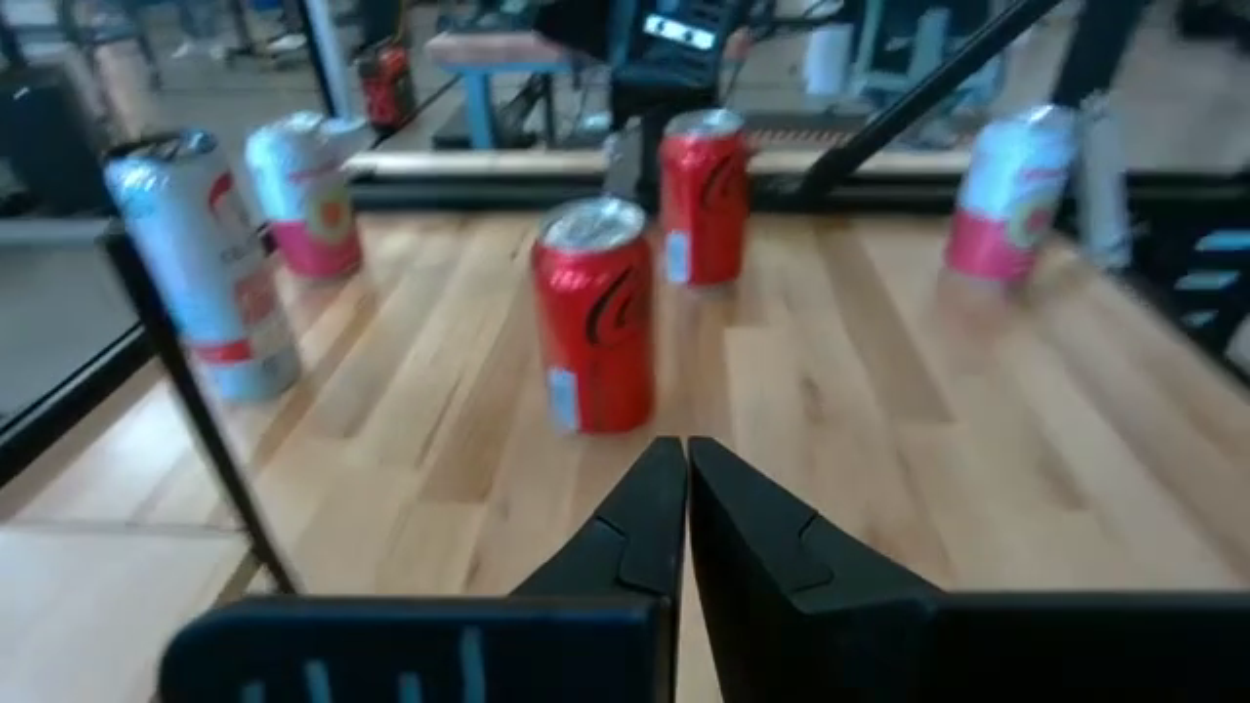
> If this image were shown on a transparent display and viewed from its back, is the white can at pixel [166, 174] to the right or left of the red can at pixel [592, 252]?
Right.
> A point further along the ray from the white can at pixel [166, 174] past the red can at pixel [592, 252] lies on which side of the red can at pixel [592, 252], right or left?
Right.
